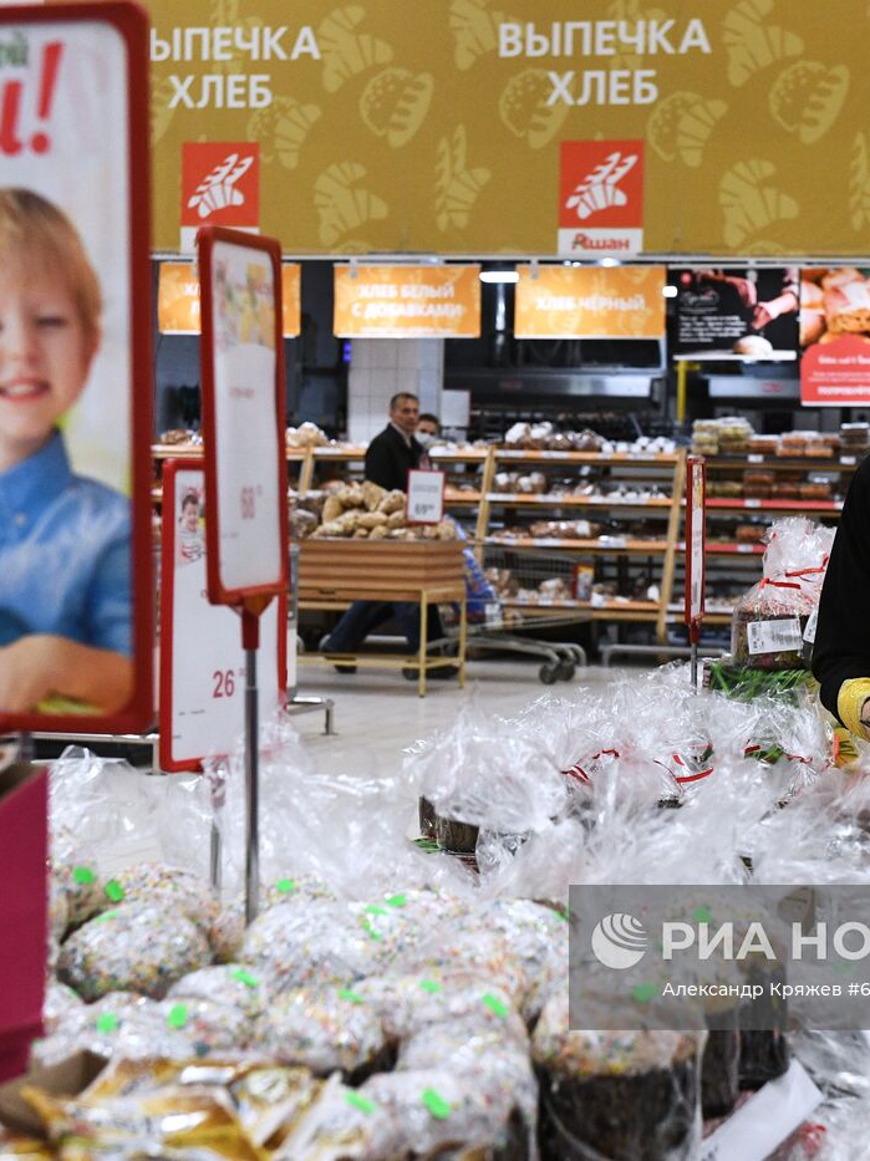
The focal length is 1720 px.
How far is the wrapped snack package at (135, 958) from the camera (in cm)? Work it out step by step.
Endpoints: (57, 960), (213, 951)
Physical size ≈ 12.8 cm
Size in pixels = sqrt((213 - 57)^2 + (960 - 951)^2) = 156 px
Depth = focal length * physical size / size in pixels = 1720 * 12.8 / 156 = 141.1 cm
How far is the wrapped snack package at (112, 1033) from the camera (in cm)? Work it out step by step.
Endpoints: (32, 1053), (189, 1041)
Physical size ≈ 11.3 cm
Size in pixels = sqrt((189 - 32)^2 + (1053 - 1041)^2) = 157 px
Depth = focal length * physical size / size in pixels = 1720 * 11.3 / 157 = 123.8 cm
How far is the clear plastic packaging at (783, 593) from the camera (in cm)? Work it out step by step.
Endpoints: (795, 517), (765, 669)
Physical size ≈ 36.3 cm
Size in pixels = sqrt((795 - 765)^2 + (669 - 517)^2) = 155 px
Depth = focal length * physical size / size in pixels = 1720 * 36.3 / 155 = 402.8 cm
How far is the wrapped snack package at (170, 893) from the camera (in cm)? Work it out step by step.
Endpoints: (106, 883), (222, 909)
Physical size ≈ 10.7 cm
Size in pixels = sqrt((222 - 106)^2 + (909 - 883)^2) = 119 px
Depth = focal length * physical size / size in pixels = 1720 * 10.7 / 119 = 154.7 cm
